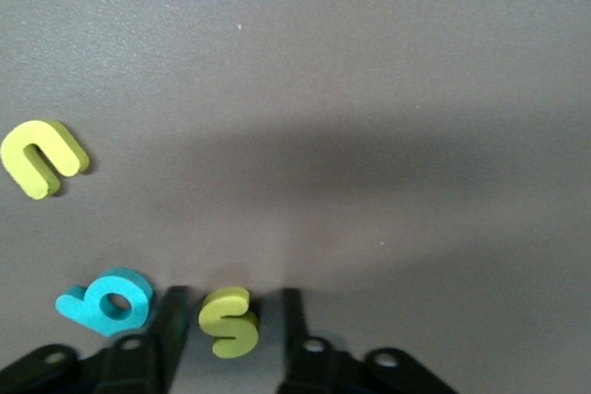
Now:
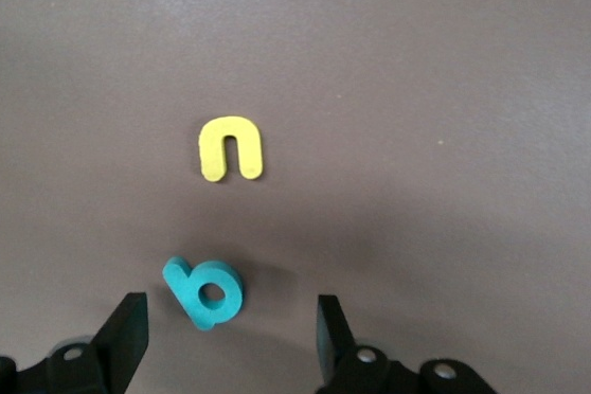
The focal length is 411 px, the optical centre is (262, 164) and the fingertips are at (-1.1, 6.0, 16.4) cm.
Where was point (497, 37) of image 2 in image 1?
out of view
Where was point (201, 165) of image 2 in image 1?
[23, 188]
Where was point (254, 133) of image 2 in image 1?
[49, 130]
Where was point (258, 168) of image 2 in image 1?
[78, 161]
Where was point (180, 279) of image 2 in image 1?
[77, 306]
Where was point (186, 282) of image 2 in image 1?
[84, 306]
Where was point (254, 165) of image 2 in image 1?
[70, 161]
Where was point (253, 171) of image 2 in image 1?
[72, 166]
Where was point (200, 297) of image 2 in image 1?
[108, 313]
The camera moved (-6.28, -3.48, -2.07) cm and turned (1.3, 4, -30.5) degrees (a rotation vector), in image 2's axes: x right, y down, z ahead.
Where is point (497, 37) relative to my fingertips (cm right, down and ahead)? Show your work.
In image 1: out of view, so can't triangulate
Depth by eye ≈ 15.5 cm
Right of the camera ≈ 9.0 cm
Down from the camera ≈ -4.9 cm
Offset = (right, down, depth) − fingertips = (9.0, -4.9, 15.5) − (-1.1, 6.0, 16.4) = (10.1, -10.9, -0.9) cm
Would closing now pinch that exact spot? no
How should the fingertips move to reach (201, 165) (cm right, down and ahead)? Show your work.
In image 1: (23, 188)
Lens distortion: small
Without the rotation = (23, 188) rotated by (-1.3, -4, 30.5) degrees = (4, 61)
Disparity in x = 4 − 201 = -197 px
Pixels from centre = 4 − 262 = -258 px
Depth = (focal length × move right − pixels from centre × move ahead) / disparity = (411 × (-6.28) − (-258) × (-2.07)) / (-197) = (-2581.08 − 534.06) / (-197) = -3115.14 / (-197) = 15.8 cm
Right of the camera = (x − centre x) × depth / focal length = (201 − 262) × 15.8 / 411 = -2.3 cm
Down from the camera = (y − centre y) × depth / focal length = (165 − 164) × 15.8 / 411 = 0.0 cm
Offset = (right, down, depth) − fingertips = (-2.3, 0.0, 15.8) − (-1.1, 6.0, 16.4) = (-1.2, -6.0, -0.6) cm
Would closing now pinch that exact spot? no
